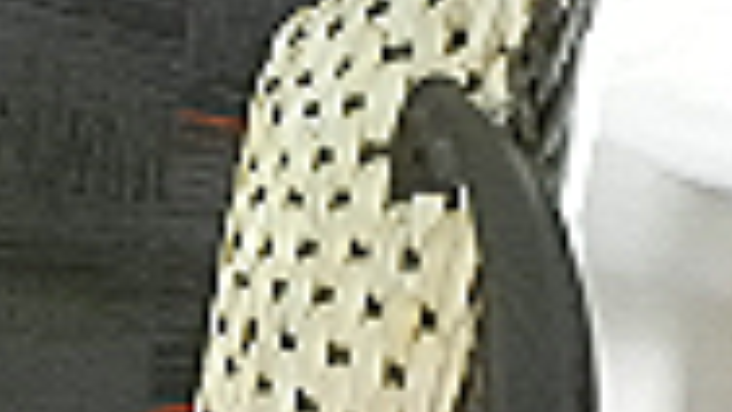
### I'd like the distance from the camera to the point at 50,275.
around 26.9 inches

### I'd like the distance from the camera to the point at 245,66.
around 32.6 inches

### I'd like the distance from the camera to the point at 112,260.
around 28.5 inches

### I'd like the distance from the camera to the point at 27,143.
around 26.4 inches

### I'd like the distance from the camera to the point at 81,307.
around 27.7 inches

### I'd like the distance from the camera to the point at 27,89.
around 26.3 inches

